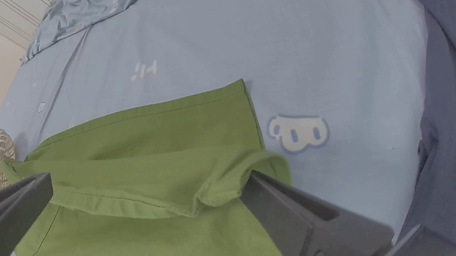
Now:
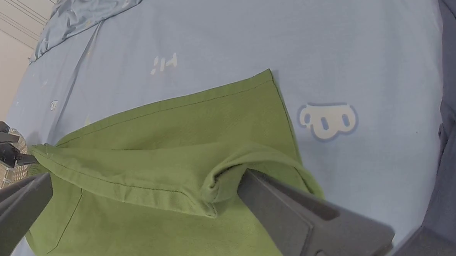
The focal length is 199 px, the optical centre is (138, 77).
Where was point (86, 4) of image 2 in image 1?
[76, 8]
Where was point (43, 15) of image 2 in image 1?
[36, 17]
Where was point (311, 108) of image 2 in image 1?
[281, 120]
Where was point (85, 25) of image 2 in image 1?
[74, 28]
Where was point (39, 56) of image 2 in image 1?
[30, 57]
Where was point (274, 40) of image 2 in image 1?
[249, 50]
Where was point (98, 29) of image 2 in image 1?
[86, 33]
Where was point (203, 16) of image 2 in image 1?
[184, 24]
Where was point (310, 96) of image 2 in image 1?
[281, 107]
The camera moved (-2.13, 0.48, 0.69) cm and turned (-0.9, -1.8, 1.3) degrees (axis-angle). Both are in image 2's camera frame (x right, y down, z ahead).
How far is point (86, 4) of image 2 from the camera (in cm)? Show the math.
Same point in image 1: (76, 8)
Lens distortion: small
Without the rotation = (76, 8) rotated by (0.9, 1.8, -1.3) degrees = (81, 6)
Disparity in x = 81 − 86 = -5 px, too small to triangulate
Depth ≈ 66.6 cm
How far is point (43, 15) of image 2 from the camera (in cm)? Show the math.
Same point in image 1: (36, 17)
Lens distortion: too large to triangulate
Depth ≈ 165.0 cm
